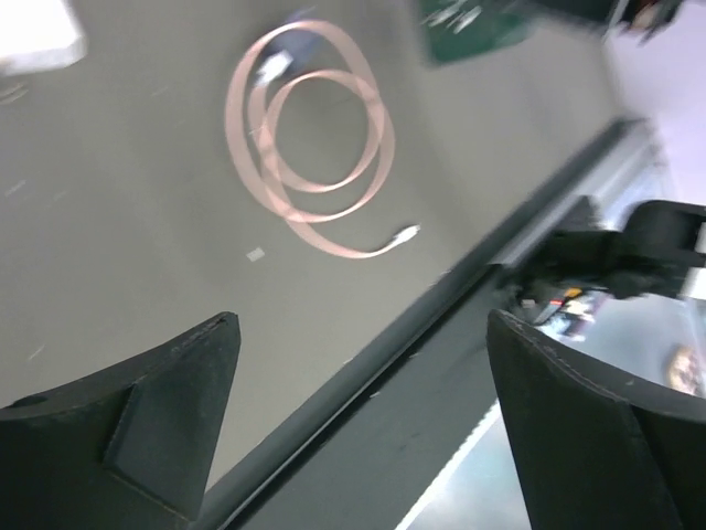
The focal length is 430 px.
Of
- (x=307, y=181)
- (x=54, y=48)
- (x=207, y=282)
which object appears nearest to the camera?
(x=54, y=48)

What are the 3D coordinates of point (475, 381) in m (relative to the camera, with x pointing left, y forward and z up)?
(-0.120, 0.438, -0.118)

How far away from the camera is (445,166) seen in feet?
1.354

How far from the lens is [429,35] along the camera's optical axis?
28.8 cm

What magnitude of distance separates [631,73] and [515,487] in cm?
58.8

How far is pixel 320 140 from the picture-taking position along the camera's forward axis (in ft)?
1.111

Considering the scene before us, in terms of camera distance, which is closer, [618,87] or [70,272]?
[70,272]

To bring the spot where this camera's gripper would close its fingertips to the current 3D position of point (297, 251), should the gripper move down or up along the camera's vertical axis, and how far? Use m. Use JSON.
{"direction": "up", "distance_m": 0.030}

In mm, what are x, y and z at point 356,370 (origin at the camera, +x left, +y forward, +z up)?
(2, 370, -90)

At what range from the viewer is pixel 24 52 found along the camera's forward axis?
21.7 cm

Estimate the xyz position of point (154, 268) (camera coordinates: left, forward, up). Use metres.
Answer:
(0.131, 0.276, -0.002)

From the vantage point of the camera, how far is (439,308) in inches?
16.71

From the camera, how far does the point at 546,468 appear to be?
0.098 m

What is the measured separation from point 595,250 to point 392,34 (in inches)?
11.48

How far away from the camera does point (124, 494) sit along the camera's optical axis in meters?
0.079

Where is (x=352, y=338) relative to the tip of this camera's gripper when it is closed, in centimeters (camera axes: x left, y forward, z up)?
(0.6, 21.3, -4.2)

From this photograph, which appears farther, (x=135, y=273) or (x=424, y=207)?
(x=424, y=207)

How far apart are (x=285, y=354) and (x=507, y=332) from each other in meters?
0.232

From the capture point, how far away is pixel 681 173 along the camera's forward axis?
65.0cm

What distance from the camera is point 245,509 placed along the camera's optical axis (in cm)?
31.9

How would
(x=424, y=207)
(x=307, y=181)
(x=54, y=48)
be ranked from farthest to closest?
(x=424, y=207) → (x=307, y=181) → (x=54, y=48)

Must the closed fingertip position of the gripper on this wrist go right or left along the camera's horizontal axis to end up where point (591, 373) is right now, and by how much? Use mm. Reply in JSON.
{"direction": "right", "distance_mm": 47}

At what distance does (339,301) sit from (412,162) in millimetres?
143

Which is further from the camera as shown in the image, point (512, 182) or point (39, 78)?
point (512, 182)

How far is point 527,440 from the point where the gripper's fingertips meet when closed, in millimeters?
63

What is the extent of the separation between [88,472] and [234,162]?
0.849ft

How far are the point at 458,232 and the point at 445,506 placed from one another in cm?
27.0
